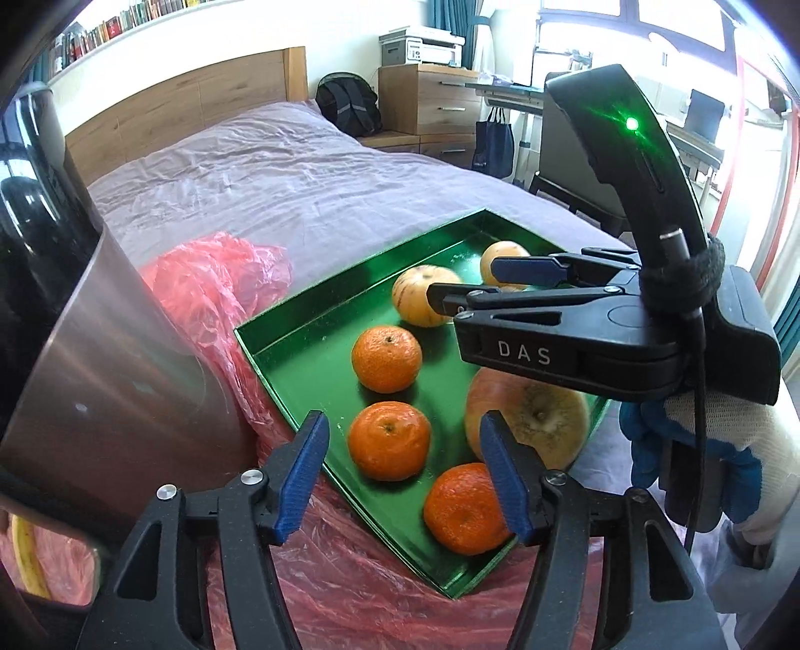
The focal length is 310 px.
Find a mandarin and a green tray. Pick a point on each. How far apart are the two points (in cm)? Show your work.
Mandarin: at (389, 440), depth ≈ 14.5 cm
Green tray: at (300, 350), depth ≈ 22.5 cm
Gap in the image plane ≈ 8.1 cm
Depth gap = 22.5 - 14.5 = 8.0 cm
Straight-line distance = sqrt(gap in the image plane^2 + depth gap^2) = sqrt(8.1^2 + 8.0^2) = 11.4 cm
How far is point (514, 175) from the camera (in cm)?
155.7
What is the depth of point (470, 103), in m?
1.33
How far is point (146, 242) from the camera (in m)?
0.38
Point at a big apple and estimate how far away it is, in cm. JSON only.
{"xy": [535, 425], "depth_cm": 13.1}
